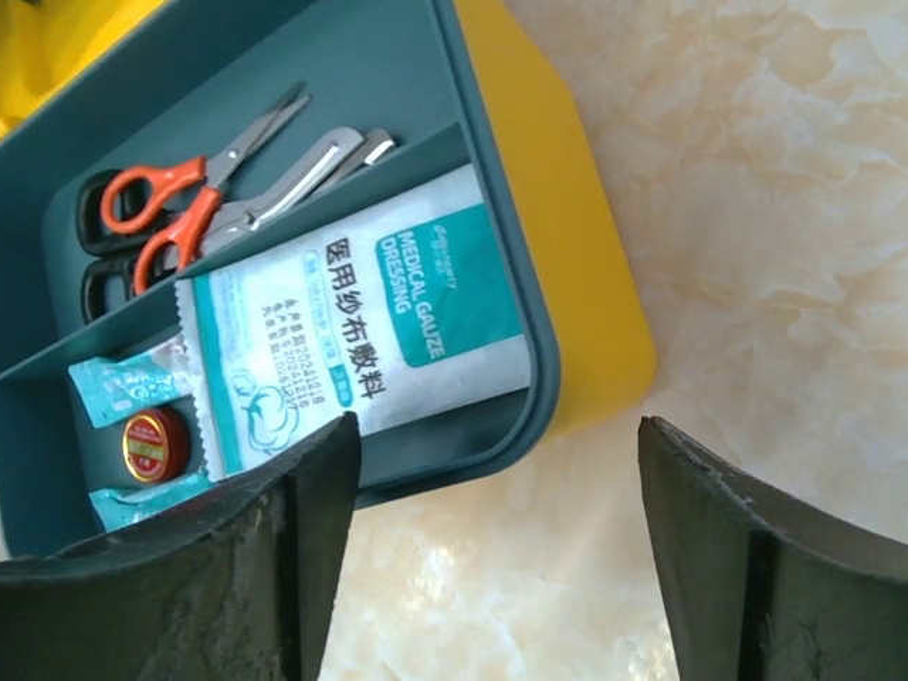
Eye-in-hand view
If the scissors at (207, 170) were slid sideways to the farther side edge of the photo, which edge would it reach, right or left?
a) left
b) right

b)

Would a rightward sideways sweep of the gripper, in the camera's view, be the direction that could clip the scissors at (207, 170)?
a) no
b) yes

a)

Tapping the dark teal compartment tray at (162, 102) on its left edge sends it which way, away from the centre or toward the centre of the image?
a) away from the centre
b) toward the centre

b)

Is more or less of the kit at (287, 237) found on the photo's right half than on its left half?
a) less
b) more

a)

